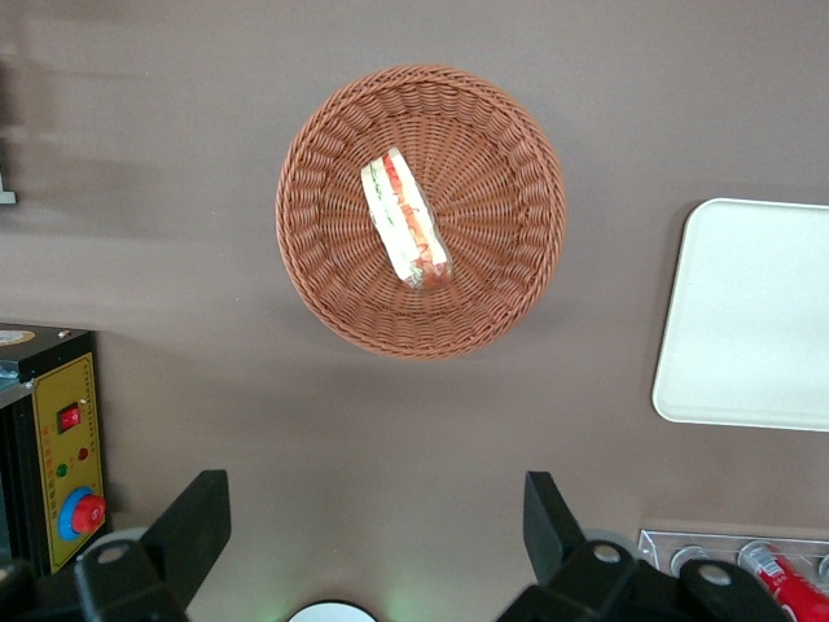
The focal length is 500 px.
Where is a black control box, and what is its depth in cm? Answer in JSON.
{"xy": [52, 441], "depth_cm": 52.9}
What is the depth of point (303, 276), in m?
0.525
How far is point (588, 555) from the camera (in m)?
0.104
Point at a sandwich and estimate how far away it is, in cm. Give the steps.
Location: (403, 218)
Endpoints: (378, 232), (429, 209)
Span in pixels = √((429 - 378)² + (232 - 209)²) = 56 px
Real span ≈ 5.2 cm
Distance = focal length · real span / span in pixels = 500 · 5.2 / 56 = 46.4 cm
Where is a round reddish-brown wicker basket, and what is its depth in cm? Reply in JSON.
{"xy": [518, 288], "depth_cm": 53.7}
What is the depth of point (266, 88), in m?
0.532
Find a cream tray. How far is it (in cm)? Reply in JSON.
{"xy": [758, 312], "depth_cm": 58.3}
